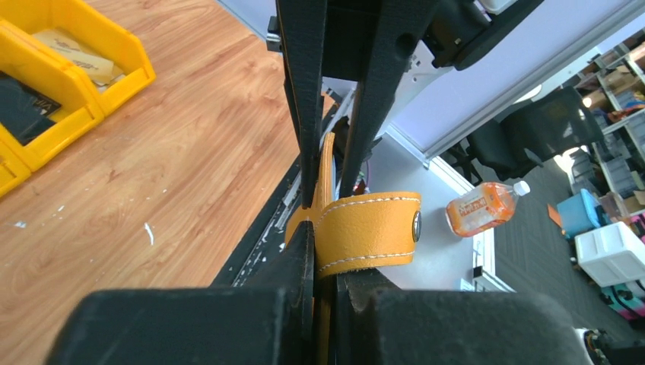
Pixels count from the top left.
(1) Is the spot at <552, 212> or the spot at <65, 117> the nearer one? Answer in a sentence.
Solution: Of the spot at <552, 212> and the spot at <65, 117>, the shallower in depth is the spot at <65, 117>.
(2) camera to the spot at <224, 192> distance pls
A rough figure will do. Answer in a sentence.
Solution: From where the picture was taken, the spot at <224, 192> is about 22 inches away.
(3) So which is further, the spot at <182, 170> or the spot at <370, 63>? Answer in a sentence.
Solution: Between the spot at <370, 63> and the spot at <182, 170>, the one that lies farther from the camera is the spot at <182, 170>.
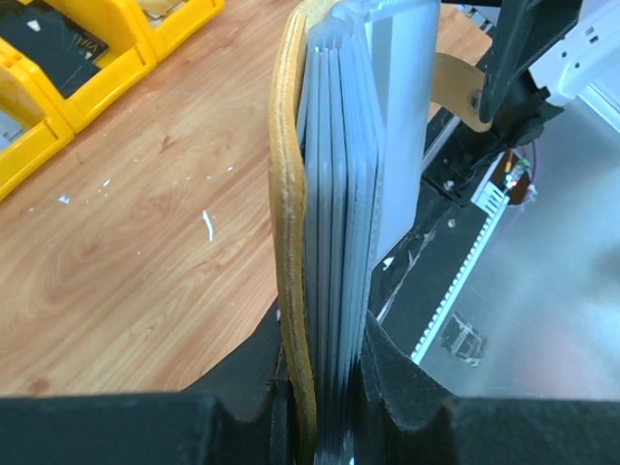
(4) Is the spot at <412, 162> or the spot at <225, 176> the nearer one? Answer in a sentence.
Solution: Of the spot at <412, 162> and the spot at <225, 176>, the shallower in depth is the spot at <412, 162>.
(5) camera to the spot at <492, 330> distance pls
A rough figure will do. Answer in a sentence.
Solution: From where the picture was taken, the spot at <492, 330> is about 22 inches away.
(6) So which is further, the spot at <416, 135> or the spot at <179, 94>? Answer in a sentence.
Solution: Between the spot at <179, 94> and the spot at <416, 135>, the one that lies farther from the camera is the spot at <179, 94>.
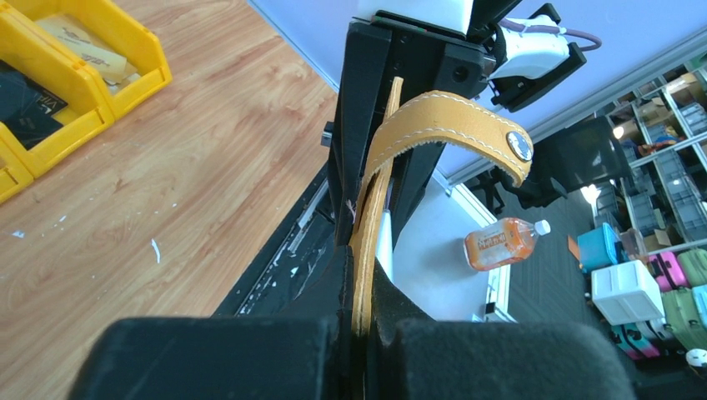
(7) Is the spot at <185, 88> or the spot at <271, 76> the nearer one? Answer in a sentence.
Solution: Of the spot at <185, 88> and the spot at <271, 76>, the shallower in depth is the spot at <185, 88>.
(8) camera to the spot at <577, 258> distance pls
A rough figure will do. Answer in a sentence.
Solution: From where the picture was taken, the spot at <577, 258> is about 143 inches away.
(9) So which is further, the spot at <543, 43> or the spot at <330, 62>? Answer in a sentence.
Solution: Between the spot at <330, 62> and the spot at <543, 43>, the one that lies farther from the camera is the spot at <330, 62>.
